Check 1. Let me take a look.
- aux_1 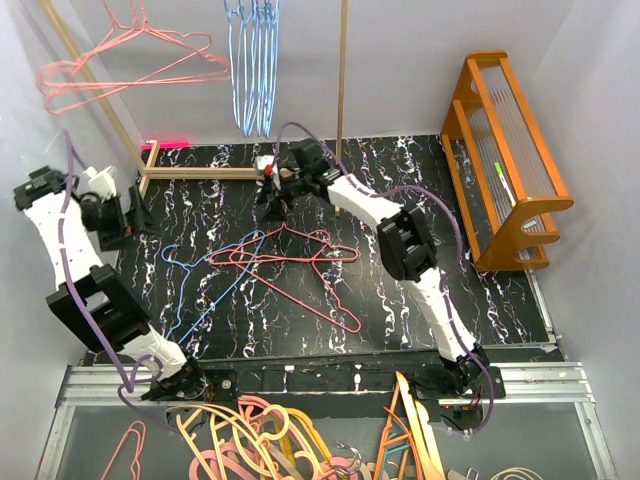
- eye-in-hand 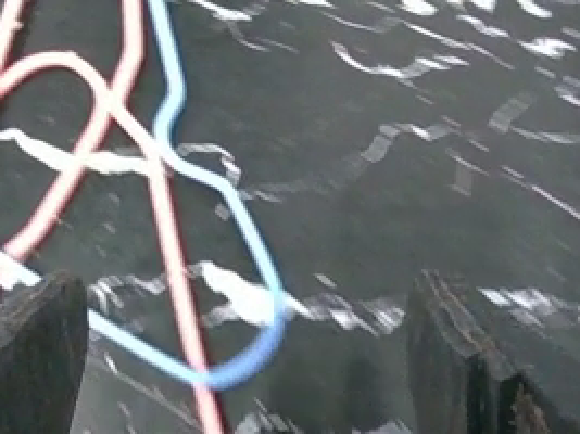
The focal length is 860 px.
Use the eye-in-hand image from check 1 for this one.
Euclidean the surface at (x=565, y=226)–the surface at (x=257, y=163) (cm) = 9.4
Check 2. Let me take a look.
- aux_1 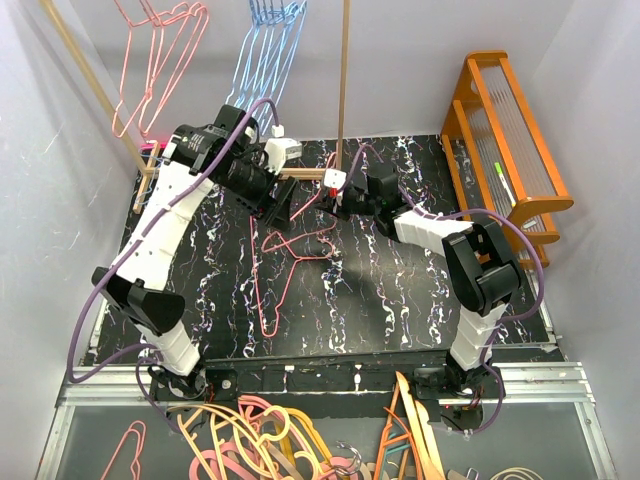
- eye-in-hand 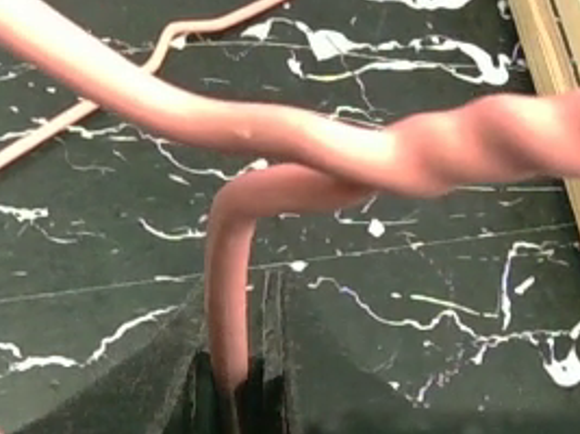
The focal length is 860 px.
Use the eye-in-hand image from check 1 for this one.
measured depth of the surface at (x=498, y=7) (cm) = 27.7
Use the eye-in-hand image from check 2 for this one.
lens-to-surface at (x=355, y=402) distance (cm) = 8.7
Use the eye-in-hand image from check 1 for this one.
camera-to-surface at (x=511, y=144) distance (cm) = 26.2
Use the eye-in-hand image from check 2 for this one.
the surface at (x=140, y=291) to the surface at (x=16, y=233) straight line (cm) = 4.4
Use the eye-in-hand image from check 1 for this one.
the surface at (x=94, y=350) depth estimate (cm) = 24.2
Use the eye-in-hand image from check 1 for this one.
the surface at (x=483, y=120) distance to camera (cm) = 26.4
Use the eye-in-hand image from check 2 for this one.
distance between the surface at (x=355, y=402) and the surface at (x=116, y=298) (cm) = 20.2
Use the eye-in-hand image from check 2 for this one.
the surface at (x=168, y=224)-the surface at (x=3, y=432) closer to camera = surface at (x=3, y=432)
